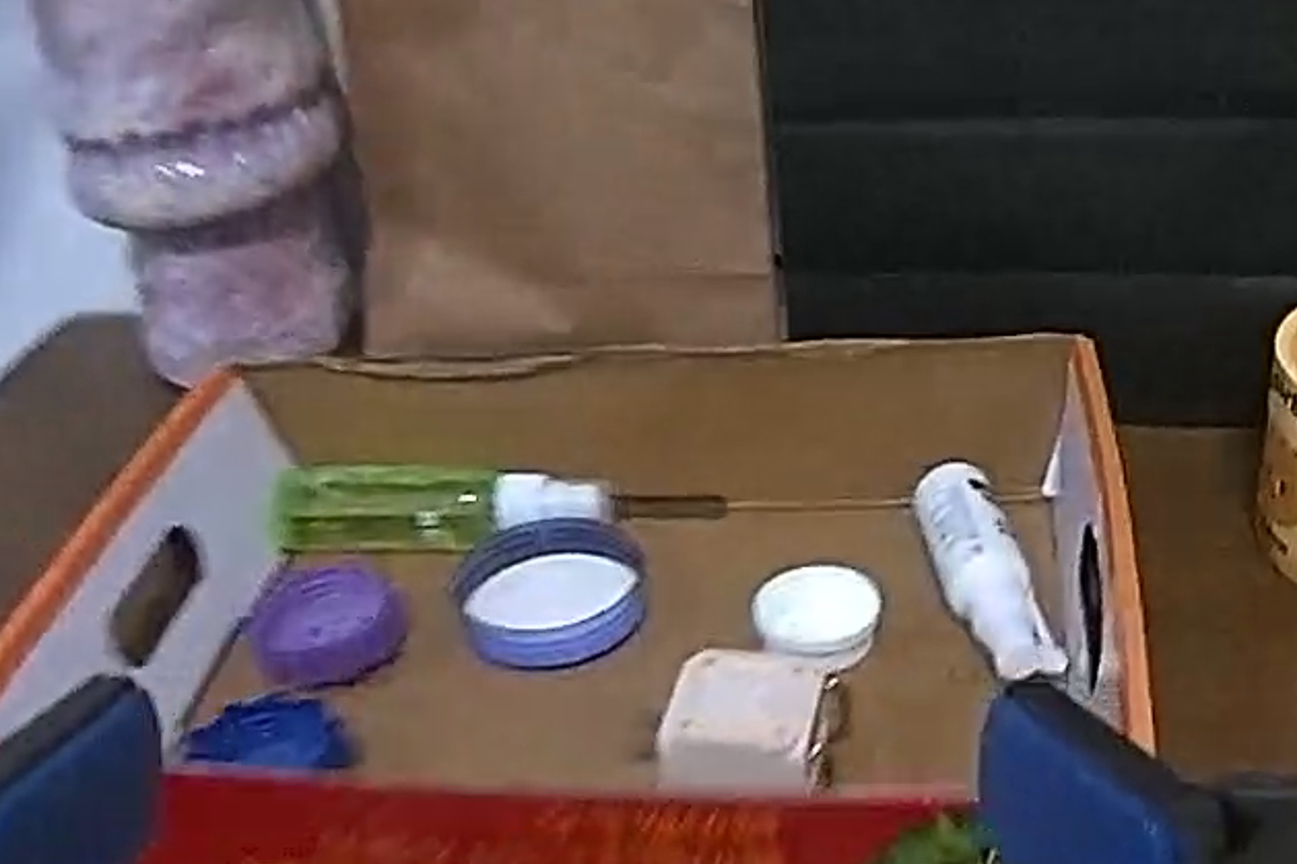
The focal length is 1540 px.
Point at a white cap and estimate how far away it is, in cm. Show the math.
Location: (813, 615)
Endpoints: (754, 596), (876, 625)
Apparent span = sqrt((876 - 754)**2 + (625 - 596)**2) = 125 px
Physical span ~ 4.2 cm
Distance from the camera = focal length * physical span / apparent span = 1540 * 4.2 / 125 = 51.7 cm
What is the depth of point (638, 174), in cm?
64.9
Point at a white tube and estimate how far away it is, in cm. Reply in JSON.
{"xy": [984, 561], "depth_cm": 48.5}
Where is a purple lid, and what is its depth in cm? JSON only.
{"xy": [324, 627], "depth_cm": 51.6}
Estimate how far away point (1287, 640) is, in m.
0.46
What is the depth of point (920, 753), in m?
0.45
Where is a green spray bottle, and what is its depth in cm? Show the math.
Location: (394, 504)
Endpoints: (271, 509), (726, 509)
Apparent span = 726 - 271 = 455 px
Physical span ~ 17.6 cm
Distance from the camera = focal length * physical span / apparent span = 1540 * 17.6 / 455 = 59.6 cm
